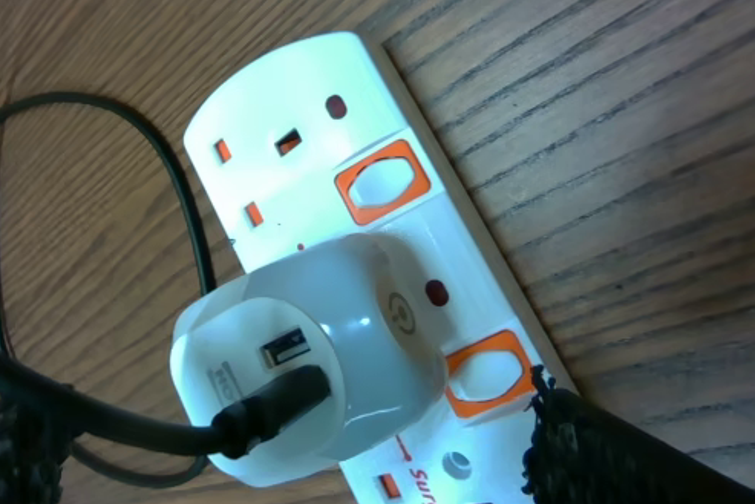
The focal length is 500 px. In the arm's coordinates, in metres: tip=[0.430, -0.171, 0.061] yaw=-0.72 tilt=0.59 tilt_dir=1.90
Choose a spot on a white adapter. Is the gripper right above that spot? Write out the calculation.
White adapter: pixel (316, 310)
Going straight down, the gripper lands at: (305, 413)
Gap right in the picture ≈ -0.003 m
Gap up in the picture ≈ 0.017 m
Picture right, in the arm's axes = (cos(yaw), sin(yaw)) = (cos(-0.72), sin(-0.72)) = (0.752, -0.659)
Picture up, in the arm's axes = (-sin(yaw), cos(yaw)) = (0.659, 0.752)
Move = gap right × picture right + gap up × picture up = -0.003 × (0.752, -0.659) + 0.017 × (0.659, 0.752) = (0.009, 0.015) m
Target = tip + move = (0.430, -0.171) + (0.009, 0.015) = (0.439, -0.156) m
Length of the move = √(0.009² + 0.015²) = 0.017 m
Lined up (within 0.02 m)? 0.017 < 0.02, so yes
